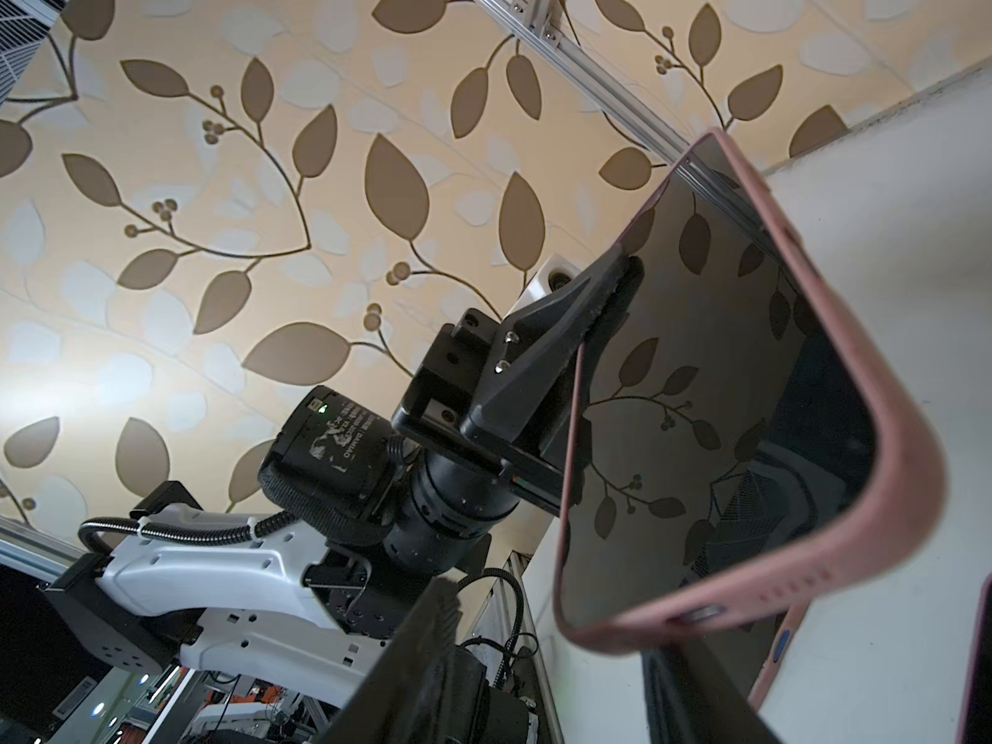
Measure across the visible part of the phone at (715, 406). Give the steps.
Real span: about 7.3 cm
Edges: (561, 512), (851, 314)
Apparent span = sqrt((851 - 561)^2 + (512 - 314)^2) = 351 px
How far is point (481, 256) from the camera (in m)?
0.710
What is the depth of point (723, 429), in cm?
7.2
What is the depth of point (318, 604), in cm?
25.4
